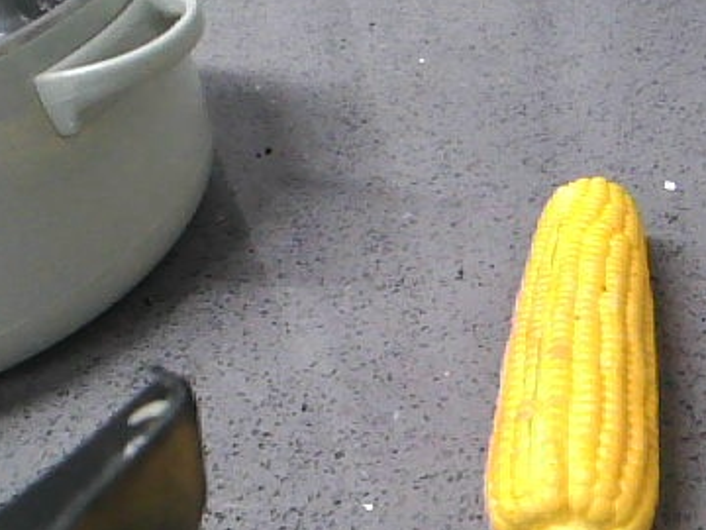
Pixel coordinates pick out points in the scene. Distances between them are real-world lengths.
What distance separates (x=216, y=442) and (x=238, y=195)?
152 millimetres

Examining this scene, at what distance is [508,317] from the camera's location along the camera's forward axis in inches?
14.98

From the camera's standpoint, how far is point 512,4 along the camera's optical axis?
0.580 m

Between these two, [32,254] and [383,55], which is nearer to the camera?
[32,254]

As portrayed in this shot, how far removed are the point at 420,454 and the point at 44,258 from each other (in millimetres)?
156

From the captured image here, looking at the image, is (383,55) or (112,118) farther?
(383,55)

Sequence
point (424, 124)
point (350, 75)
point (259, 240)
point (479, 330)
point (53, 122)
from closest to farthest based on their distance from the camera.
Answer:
point (53, 122) < point (479, 330) < point (259, 240) < point (424, 124) < point (350, 75)

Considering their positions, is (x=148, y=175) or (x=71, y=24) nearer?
(x=71, y=24)

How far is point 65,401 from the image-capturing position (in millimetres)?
393

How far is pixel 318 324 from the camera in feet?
1.304

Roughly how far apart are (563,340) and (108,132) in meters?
0.186

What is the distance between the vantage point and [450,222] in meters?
0.432

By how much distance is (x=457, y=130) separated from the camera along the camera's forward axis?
487 millimetres

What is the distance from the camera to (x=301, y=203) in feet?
1.518

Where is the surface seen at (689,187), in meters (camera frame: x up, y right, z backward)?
(0.034, 0.151, -0.417)

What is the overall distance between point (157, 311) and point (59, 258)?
60 mm

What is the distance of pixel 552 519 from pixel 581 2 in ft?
1.253

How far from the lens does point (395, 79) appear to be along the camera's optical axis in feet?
1.761

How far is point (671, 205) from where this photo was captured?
16.21 inches

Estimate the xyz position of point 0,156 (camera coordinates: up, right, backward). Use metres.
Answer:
(0.038, -0.119, -0.342)

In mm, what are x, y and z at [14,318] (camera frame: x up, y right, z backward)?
(-19, -124, -375)

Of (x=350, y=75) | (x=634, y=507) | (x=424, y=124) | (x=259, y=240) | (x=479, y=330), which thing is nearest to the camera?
(x=634, y=507)
